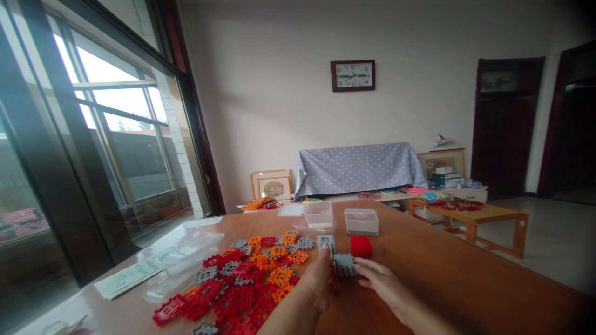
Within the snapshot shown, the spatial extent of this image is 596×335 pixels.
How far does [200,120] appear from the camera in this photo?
1501mm

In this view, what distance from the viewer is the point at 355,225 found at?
1.906ft

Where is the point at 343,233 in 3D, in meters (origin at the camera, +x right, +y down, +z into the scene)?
(0.229, 0.425, 0.772)

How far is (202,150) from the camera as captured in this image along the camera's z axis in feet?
4.936

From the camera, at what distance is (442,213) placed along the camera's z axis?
133.2 centimetres

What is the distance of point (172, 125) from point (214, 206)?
1.178m

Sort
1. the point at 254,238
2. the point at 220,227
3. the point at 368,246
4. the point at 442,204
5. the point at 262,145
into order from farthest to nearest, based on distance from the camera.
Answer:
the point at 262,145
the point at 442,204
the point at 220,227
the point at 254,238
the point at 368,246

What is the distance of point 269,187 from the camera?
1.855 meters

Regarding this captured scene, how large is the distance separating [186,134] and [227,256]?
1.544 meters

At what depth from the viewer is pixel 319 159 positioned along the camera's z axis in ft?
5.278

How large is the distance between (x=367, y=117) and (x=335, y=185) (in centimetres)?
128.1

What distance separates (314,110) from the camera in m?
1.855

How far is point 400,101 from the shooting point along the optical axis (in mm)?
1863

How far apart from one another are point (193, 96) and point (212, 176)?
3.405 feet

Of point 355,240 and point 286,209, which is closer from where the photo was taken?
point 355,240

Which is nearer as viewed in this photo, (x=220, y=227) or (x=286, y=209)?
(x=286, y=209)

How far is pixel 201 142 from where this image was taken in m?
1.495

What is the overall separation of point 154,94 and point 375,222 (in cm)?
422.8

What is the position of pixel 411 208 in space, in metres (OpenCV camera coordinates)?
(1.211, 0.533, 1.607)

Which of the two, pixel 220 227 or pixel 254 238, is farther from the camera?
pixel 220 227

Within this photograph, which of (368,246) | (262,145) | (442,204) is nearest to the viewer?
(368,246)

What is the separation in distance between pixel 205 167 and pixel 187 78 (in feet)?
3.606

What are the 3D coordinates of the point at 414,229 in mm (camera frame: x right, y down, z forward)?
(451, 301, 583)
